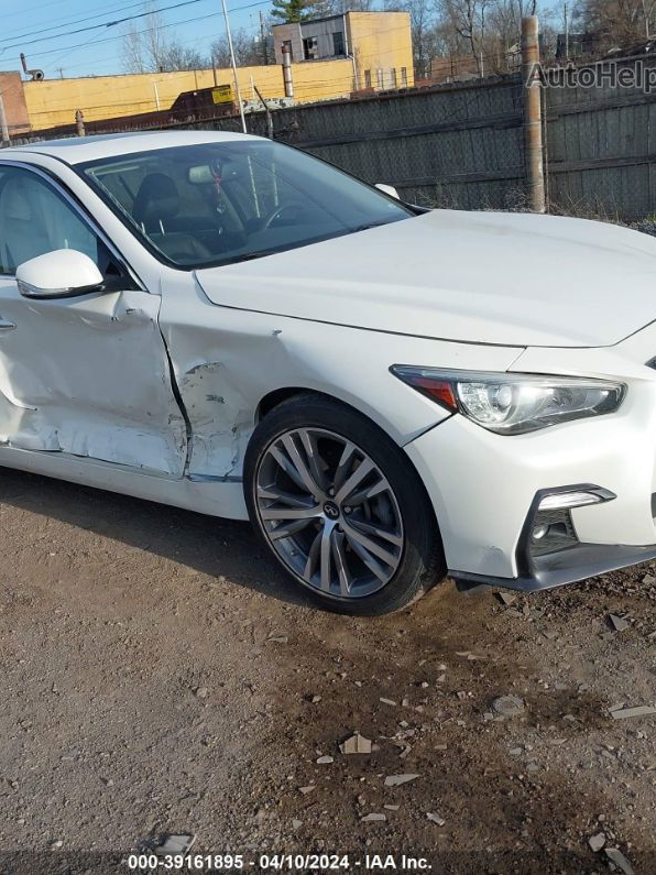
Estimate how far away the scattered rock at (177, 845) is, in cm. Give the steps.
Opposite edges: (158, 845), (193, 844)
True size ≈ 9.3 cm
Size in pixels = √((193 - 158)² + (845 - 844)²) = 35 px
Focal length ≈ 960 px
Depth = focal length × true size / size in pixels = 960 × 9.3 / 35 = 255.1 cm
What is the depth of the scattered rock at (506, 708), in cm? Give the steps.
Opposite edges: (492, 707), (525, 707)
True size ≈ 10.2 cm
Size in pixels = 525 - 492 = 33 px
Depth = focal length × true size / size in pixels = 960 × 10.2 / 33 = 296.7 cm
